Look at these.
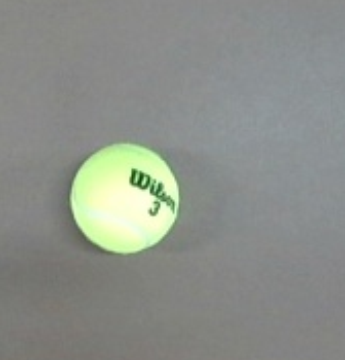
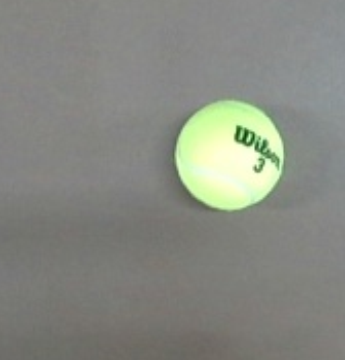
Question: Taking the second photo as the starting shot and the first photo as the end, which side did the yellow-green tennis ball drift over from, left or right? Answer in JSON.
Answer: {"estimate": "right"}

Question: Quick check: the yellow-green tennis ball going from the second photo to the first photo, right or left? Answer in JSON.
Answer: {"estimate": "left"}

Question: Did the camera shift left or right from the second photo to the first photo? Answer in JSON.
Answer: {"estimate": "right"}

